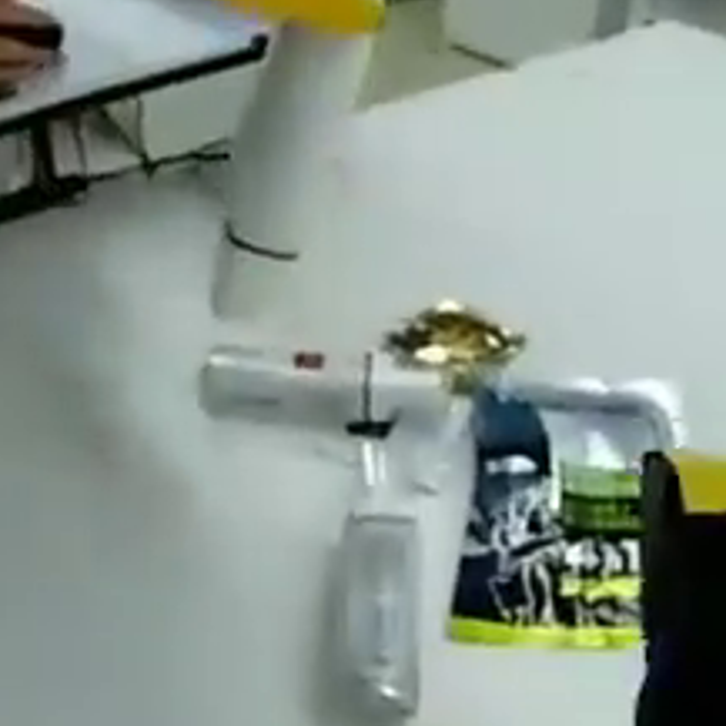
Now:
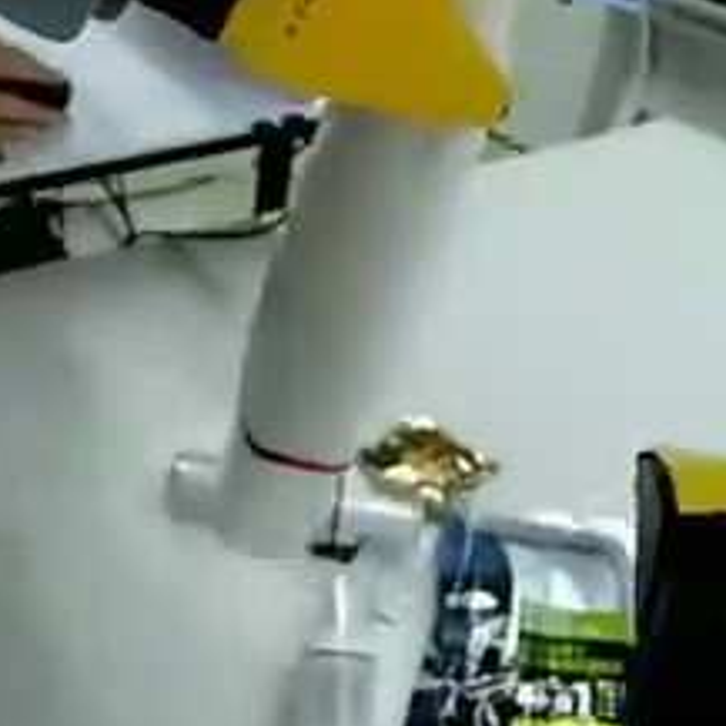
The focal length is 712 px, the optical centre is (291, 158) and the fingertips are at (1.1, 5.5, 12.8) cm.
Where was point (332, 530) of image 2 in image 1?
[365, 408]
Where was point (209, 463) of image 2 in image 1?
[241, 356]
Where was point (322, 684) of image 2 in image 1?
[365, 550]
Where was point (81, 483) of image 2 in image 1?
[117, 388]
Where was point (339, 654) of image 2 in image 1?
[380, 519]
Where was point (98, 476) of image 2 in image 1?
[132, 380]
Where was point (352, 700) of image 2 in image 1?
[396, 563]
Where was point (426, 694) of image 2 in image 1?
[473, 560]
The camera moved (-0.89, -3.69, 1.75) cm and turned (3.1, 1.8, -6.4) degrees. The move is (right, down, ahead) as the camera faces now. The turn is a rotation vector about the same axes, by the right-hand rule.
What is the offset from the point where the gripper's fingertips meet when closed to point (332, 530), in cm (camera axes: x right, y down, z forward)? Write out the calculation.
Match in image 1: (365, 408)
Lens distortion: too large to triangulate
Depth by eye ≈ 30.6 cm
Right of the camera ≈ 2.0 cm
Down from the camera ≈ 17.7 cm
From the fingertips = (right, down, depth) − fingertips = (2.0, 17.7, 30.6) − (1.1, 5.5, 12.8) = (0.9, 12.2, 17.8) cm
Between the fingers? no
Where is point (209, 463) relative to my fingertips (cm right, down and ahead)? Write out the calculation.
Match in image 1: (241, 356)
Lens distortion: too large to triangulate
Depth by eye ≈ 32.7 cm
Right of the camera ≈ -4.1 cm
Down from the camera ≈ 15.0 cm
From the fingertips = (right, down, depth) − fingertips = (-4.1, 15.0, 32.7) − (1.1, 5.5, 12.8) = (-5.2, 9.5, 19.9) cm
Between the fingers? no
